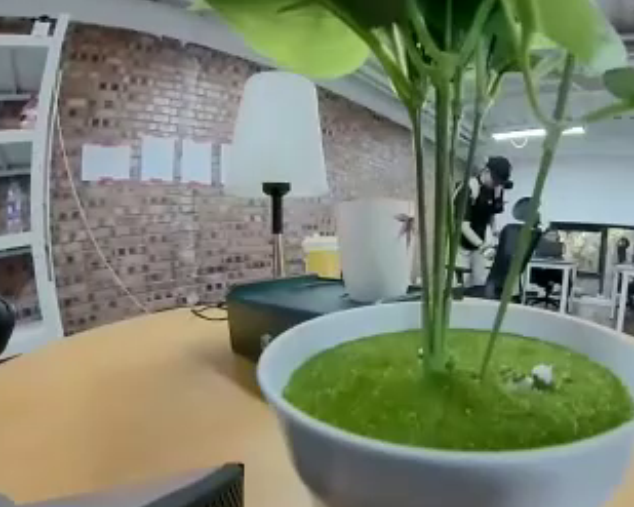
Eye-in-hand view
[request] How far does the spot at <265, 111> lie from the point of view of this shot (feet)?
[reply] 1.5 ft
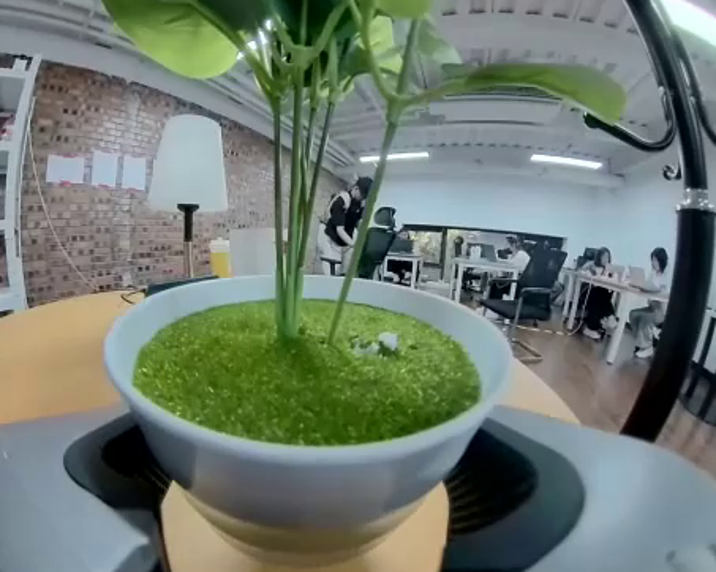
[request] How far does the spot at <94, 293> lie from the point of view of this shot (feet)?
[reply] 4.0 ft
